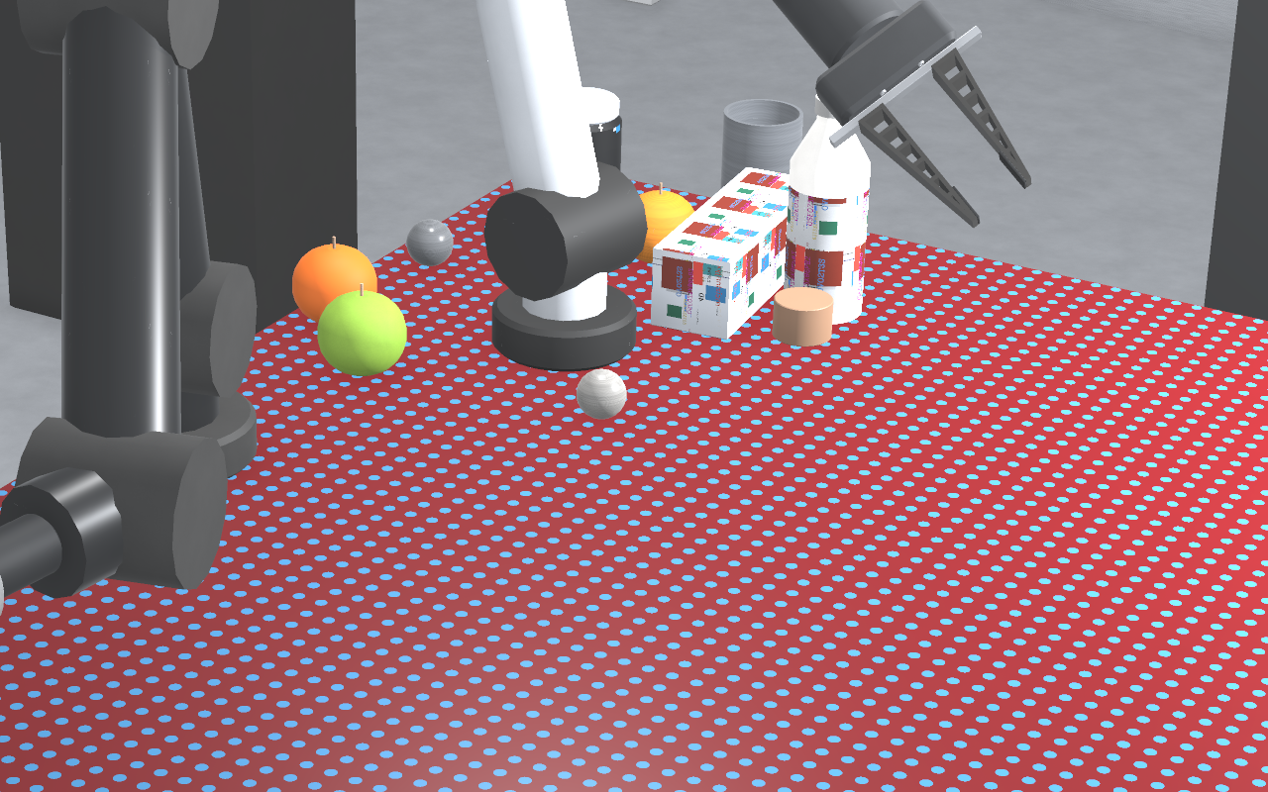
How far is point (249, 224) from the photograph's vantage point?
401.6 centimetres

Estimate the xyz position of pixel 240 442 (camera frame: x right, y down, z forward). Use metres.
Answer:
(-0.288, 0.034, 2.354)

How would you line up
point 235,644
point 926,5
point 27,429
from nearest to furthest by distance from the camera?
point 235,644, point 926,5, point 27,429

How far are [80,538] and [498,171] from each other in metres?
2.820

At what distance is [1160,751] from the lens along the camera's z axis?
2046 mm

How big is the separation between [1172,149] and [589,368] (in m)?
2.557

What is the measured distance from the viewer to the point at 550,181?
2.510 meters

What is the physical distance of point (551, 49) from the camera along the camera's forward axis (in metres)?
2.489

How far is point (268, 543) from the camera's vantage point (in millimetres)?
2270

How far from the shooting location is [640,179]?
15.596 ft

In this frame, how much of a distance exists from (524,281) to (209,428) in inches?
12.12

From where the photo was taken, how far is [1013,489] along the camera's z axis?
7.804 ft

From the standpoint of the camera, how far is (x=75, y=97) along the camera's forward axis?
2.124 metres

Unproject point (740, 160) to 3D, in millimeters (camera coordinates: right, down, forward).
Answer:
(92, -203, 2779)

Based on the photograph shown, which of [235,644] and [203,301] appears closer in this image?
[235,644]

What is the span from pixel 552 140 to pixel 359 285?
0.684 ft

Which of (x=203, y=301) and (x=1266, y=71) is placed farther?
(x=1266, y=71)
